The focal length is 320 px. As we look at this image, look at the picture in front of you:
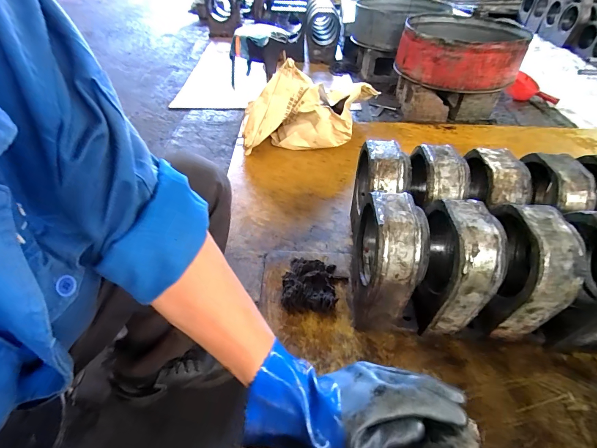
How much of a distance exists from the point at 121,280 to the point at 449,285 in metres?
0.57

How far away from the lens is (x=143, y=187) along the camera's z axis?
283 millimetres

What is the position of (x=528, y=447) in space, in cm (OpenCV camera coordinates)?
(45.4, 44.1, 62.7)

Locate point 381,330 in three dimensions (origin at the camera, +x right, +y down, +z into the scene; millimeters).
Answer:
(207, 266, 792)

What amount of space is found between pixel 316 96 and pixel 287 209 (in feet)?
1.79

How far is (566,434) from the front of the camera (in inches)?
25.40

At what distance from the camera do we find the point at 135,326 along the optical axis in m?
0.55

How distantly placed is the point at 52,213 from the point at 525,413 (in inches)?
35.19

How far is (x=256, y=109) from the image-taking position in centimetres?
136.3

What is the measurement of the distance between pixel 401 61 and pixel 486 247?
1351 millimetres

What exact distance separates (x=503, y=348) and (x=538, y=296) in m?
0.23

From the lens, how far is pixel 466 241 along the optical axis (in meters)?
0.60

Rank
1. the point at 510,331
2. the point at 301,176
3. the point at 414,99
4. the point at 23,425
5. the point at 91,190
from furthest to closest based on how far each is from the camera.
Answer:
the point at 414,99, the point at 301,176, the point at 510,331, the point at 23,425, the point at 91,190

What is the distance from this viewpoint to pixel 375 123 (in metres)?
1.67

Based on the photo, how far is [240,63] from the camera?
1.92 metres

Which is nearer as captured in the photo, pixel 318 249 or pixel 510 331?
pixel 510 331

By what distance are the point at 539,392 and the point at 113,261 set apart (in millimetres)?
882

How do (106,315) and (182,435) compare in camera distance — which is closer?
(106,315)

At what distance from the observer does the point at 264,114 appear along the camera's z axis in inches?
52.74

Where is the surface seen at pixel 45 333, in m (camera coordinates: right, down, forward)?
(-0.164, 0.071, 0.207)

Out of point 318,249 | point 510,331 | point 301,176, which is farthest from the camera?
point 301,176

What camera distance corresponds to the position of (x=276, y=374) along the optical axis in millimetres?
337
